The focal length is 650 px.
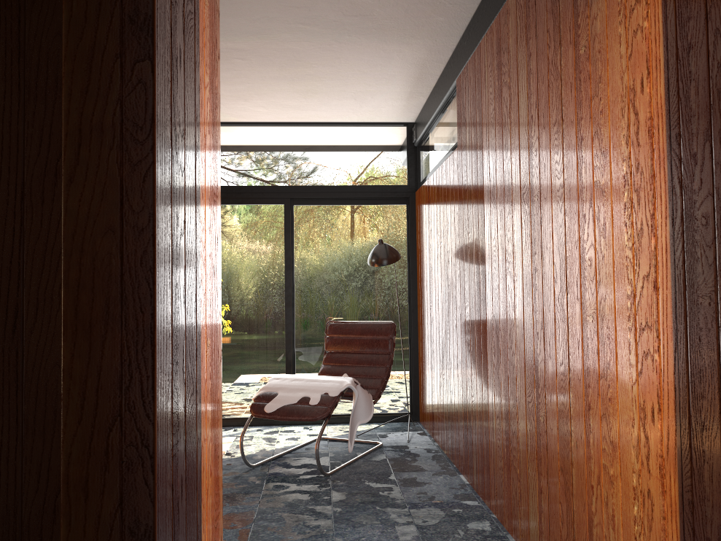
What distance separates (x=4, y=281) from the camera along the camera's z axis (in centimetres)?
163

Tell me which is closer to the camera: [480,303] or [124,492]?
[124,492]

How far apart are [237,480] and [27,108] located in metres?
2.74

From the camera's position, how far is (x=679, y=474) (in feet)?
5.01

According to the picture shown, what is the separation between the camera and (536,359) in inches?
99.2

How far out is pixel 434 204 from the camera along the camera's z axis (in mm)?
4672

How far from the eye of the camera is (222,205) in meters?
5.49

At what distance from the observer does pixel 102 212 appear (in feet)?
3.51

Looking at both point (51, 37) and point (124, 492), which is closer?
point (124, 492)

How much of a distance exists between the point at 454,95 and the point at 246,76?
1.41m

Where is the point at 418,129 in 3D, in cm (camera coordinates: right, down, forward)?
(48, -117, 538)

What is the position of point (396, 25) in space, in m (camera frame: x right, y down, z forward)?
(0.20, -1.36, 3.59)

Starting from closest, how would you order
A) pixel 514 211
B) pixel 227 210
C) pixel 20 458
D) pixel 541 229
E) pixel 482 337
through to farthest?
pixel 20 458, pixel 541 229, pixel 514 211, pixel 482 337, pixel 227 210

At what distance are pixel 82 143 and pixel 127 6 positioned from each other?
9.6 inches

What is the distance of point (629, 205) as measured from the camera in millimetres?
1756

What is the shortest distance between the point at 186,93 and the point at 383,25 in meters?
2.50

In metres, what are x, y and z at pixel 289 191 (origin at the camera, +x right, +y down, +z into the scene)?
(-0.61, -0.68, 5.52)

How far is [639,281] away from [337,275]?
3980 mm

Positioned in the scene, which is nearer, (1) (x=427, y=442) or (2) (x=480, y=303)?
(2) (x=480, y=303)

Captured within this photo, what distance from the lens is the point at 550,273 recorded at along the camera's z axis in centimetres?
237

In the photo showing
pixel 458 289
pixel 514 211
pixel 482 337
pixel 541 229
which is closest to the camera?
pixel 541 229

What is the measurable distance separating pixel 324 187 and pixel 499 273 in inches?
109

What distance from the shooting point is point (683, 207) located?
1499 millimetres
